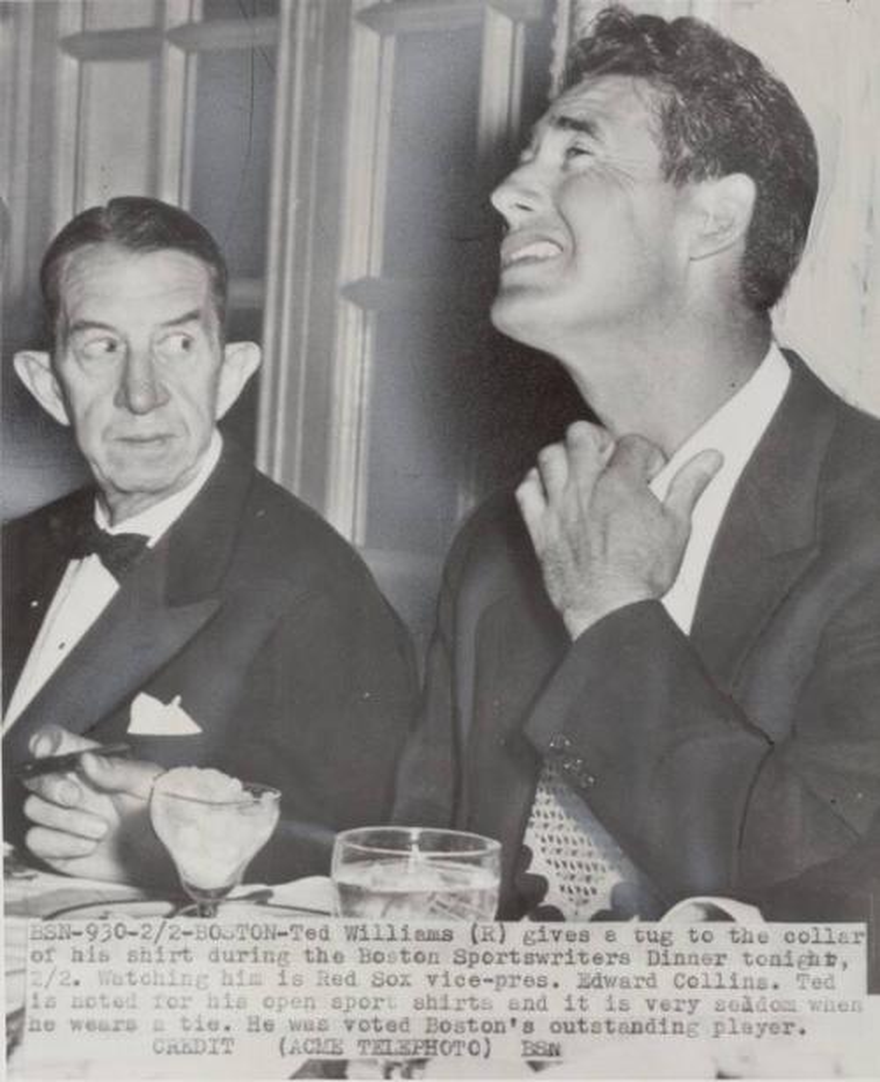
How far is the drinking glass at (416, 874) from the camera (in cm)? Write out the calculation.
Edge pixels: (330, 870), (500, 877)
Physical size ≈ 14.4 cm
Apparent size = sqrt((500 - 330)^2 + (877 - 870)^2) = 170 px
Focal length ≈ 1680 px
Depth = focal length * physical size / apparent size = 1680 * 14.4 / 170 = 142.3 cm
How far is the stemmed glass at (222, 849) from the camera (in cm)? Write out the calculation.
Edge pixels: (212, 769), (212, 915)
Physical size ≈ 12.4 cm
Apparent size = 915 - 769 = 146 px
Depth = focal length * physical size / apparent size = 1680 * 12.4 / 146 = 142.7 cm
